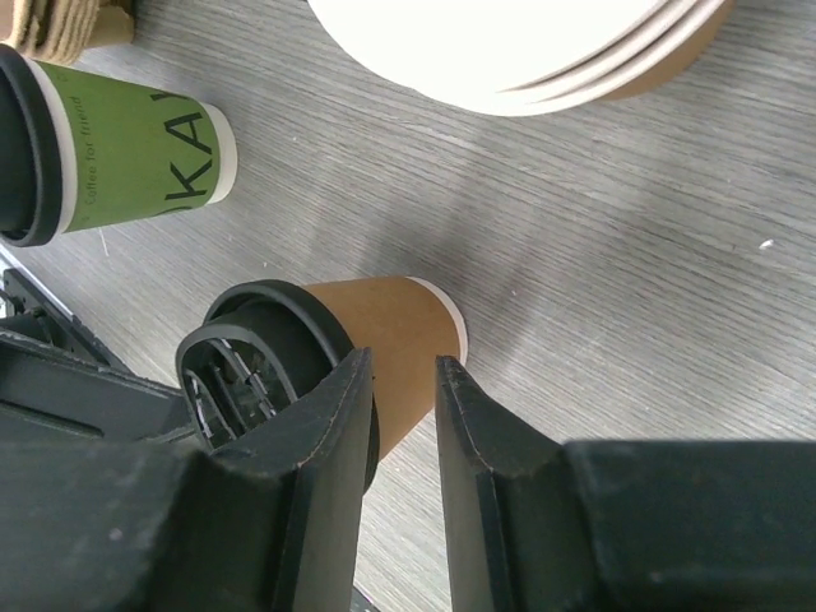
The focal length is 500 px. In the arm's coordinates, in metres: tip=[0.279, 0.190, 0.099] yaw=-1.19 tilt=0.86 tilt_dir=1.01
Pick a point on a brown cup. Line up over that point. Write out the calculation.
Brown cup: at (403, 318)
Spot straight below the gripper: (513, 312)
Error right in the picture ≈ -0.027 m
Error up in the picture ≈ 0.002 m
Picture right, in the arm's axes = (cos(yaw), sin(yaw)) = (cos(-1.19), sin(-1.19)) = (0.372, -0.928)
Picture up, in the arm's axes = (-sin(yaw), cos(yaw)) = (0.928, 0.372)
Move = error right · picture right + error up · picture up = -0.027 · (0.372, -0.928) + 0.002 · (0.928, 0.372) = (-0.008, 0.026) m
Goal = tip + move = (0.279, 0.190) + (-0.008, 0.026) = (0.271, 0.216) m
Distance to move = √((-0.008)² + 0.026²) = 0.027 m
Lined up before moving (within 0.02 m)? 0.027 ≥ 0.02, so no
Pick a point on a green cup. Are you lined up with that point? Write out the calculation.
Green cup: at (120, 152)
Spot straight below the gripper: (513, 312)
Error right in the picture ≈ -0.169 m
Error up in the picture ≈ 0.069 m
Picture right, in the arm's axes = (cos(yaw), sin(yaw)) = (cos(-1.19), sin(-1.19)) = (0.372, -0.928)
Picture up, in the arm's axes = (-sin(yaw), cos(yaw)) = (0.928, 0.372)
Move = error right · picture right + error up · picture up = -0.169 · (0.372, -0.928) + 0.069 · (0.928, 0.372) = (0.001, 0.183) m
Goal = tip + move = (0.279, 0.190) + (0.001, 0.183) = (0.280, 0.373) m
Distance to move = √(0.001² + 0.183²) = 0.183 m
Lined up (within 0.02 m)? 0.183 ≥ 0.02, so no
